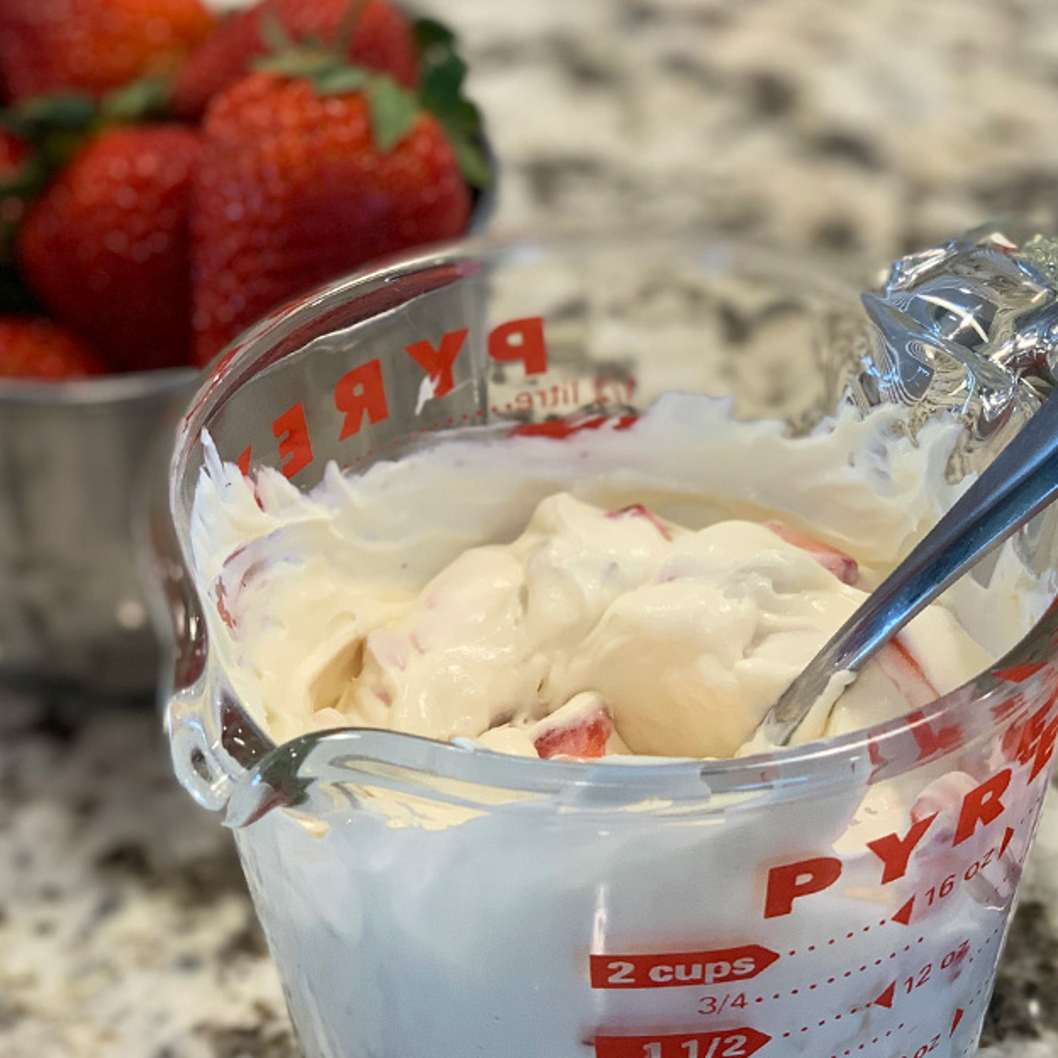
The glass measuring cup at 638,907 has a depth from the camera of 36.1 cm.
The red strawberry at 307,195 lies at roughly 47.8 cm from the camera.
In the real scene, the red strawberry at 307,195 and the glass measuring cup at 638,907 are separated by 16.6 cm, point to point.
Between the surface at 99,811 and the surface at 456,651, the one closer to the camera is the surface at 456,651.
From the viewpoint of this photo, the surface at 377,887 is 36.8 cm away.
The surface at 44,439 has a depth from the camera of 47.2 cm.
